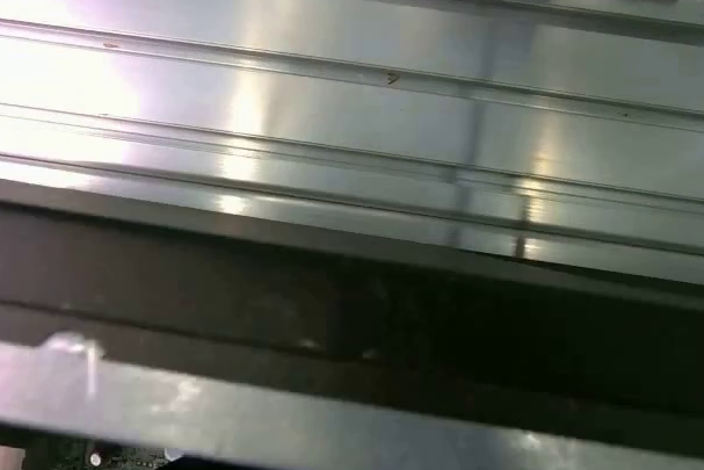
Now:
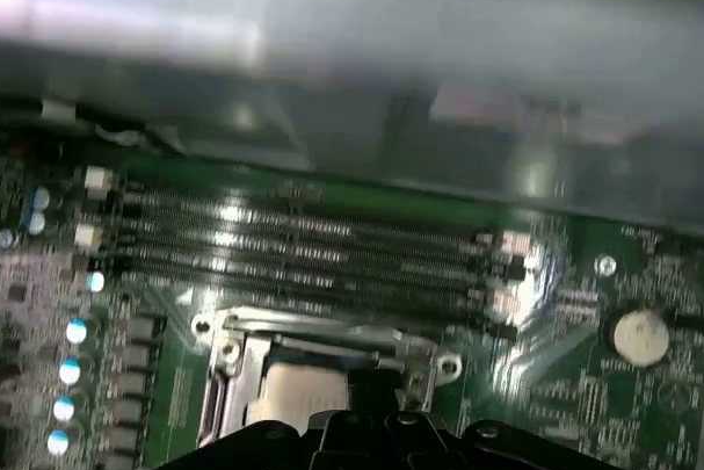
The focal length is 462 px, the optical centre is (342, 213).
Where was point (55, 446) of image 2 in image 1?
out of view
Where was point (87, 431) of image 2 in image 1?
out of view
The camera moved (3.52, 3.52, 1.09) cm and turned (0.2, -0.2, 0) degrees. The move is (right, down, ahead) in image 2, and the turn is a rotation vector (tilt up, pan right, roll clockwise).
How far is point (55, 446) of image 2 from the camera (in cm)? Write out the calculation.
Same point in image 1: out of view, so can't triangulate
Depth ≈ 17.3 cm
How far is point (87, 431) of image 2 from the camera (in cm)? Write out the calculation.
Same point in image 1: out of view, so can't triangulate
Depth ≈ 17.6 cm
